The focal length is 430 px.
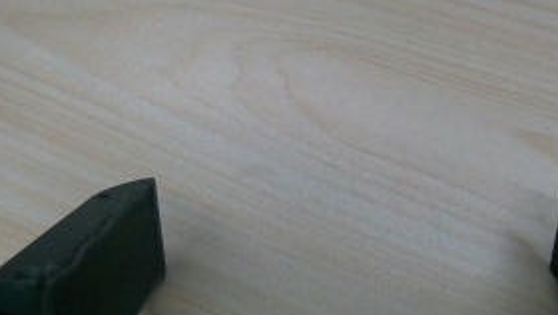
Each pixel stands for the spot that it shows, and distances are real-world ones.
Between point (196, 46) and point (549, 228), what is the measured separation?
0.359 ft

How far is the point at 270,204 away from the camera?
0.11 metres

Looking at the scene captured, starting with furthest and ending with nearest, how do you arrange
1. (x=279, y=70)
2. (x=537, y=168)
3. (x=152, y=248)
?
1. (x=279, y=70)
2. (x=537, y=168)
3. (x=152, y=248)

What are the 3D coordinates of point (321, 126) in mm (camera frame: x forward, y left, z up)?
(117, -12, 8)

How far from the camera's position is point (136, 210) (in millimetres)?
76

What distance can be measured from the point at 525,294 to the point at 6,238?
0.400 ft

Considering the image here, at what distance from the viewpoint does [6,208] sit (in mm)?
113

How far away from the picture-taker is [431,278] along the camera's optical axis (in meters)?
0.10

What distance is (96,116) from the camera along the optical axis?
125mm

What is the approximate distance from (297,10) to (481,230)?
0.285 ft

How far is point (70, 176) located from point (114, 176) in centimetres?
1.1

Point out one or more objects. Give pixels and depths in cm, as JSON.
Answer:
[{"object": "table", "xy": [345, 80], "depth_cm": 12.5}]

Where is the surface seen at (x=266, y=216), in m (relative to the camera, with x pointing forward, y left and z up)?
(0.106, 0.003, -0.014)

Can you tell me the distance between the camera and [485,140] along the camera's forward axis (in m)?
0.11

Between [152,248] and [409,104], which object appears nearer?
[152,248]

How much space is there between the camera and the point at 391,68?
0.412 feet

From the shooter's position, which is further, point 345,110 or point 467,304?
point 345,110

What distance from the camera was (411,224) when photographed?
0.10m
